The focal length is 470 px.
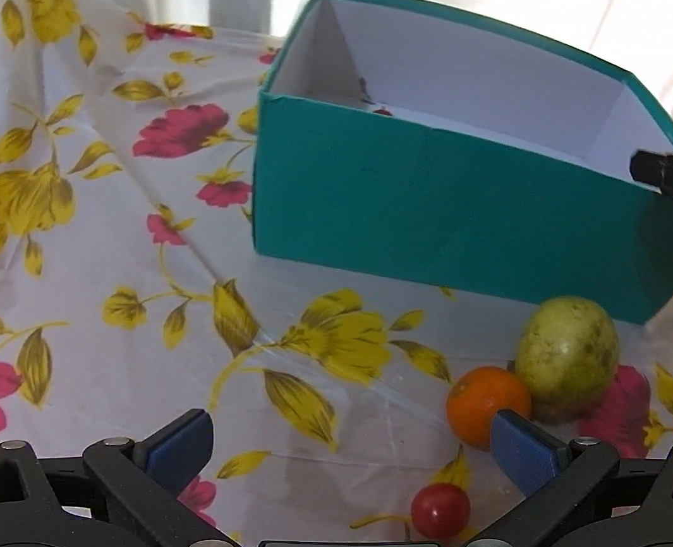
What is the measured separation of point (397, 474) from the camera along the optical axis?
20.8 cm

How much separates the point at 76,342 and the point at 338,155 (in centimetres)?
16.8

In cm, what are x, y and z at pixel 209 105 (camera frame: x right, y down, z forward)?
(-10.9, -14.4, 37.9)

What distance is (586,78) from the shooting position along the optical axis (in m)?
0.353

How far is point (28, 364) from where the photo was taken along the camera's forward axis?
213mm

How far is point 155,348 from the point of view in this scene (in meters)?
0.233

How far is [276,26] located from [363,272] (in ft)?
1.091

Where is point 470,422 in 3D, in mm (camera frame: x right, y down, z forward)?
(61, 68, 204)

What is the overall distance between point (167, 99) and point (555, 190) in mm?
315

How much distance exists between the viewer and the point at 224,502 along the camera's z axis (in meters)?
0.189

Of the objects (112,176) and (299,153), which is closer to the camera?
(299,153)

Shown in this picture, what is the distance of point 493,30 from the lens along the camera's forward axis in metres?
0.341

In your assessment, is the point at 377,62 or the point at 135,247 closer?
the point at 135,247

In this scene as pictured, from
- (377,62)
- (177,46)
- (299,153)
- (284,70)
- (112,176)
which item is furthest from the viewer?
(177,46)

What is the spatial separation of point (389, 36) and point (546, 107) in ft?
0.511

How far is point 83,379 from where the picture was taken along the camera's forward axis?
0.214m

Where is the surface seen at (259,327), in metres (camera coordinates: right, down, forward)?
(-0.041, 0.028, 0.249)

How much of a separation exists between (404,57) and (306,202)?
0.210m

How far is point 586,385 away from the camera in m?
0.204

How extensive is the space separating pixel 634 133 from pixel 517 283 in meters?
0.203

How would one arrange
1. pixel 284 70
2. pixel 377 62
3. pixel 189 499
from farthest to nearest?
pixel 377 62
pixel 284 70
pixel 189 499

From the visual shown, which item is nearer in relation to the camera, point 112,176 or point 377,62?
point 112,176

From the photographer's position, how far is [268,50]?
1.470 ft
